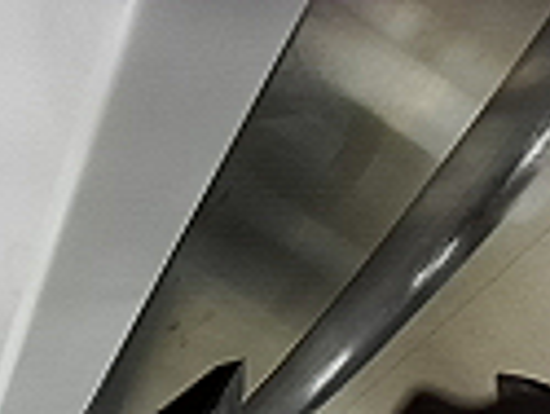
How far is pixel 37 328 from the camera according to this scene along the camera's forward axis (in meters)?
0.124

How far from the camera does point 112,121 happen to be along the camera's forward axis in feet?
0.295

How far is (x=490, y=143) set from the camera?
0.109 metres

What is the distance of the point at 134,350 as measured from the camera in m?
0.158

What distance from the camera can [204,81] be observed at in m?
0.091

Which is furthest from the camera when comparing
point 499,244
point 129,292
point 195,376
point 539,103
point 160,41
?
point 499,244

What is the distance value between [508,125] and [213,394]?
0.110 metres

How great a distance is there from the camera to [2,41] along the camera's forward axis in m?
0.098

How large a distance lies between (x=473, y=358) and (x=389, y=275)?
2.906 feet

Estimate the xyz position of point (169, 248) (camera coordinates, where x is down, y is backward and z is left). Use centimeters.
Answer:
(1.2, -12.2, 3.1)

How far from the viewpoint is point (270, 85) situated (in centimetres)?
10.2

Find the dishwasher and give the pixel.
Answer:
(305, 209)

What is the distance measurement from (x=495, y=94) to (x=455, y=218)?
38mm

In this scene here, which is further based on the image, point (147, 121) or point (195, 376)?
point (195, 376)

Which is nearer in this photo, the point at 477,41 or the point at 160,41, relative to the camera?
the point at 160,41

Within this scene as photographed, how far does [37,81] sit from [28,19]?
1.4 centimetres

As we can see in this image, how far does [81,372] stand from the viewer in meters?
0.147

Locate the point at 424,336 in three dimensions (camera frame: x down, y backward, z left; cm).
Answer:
(31.4, -92.8, -36.1)
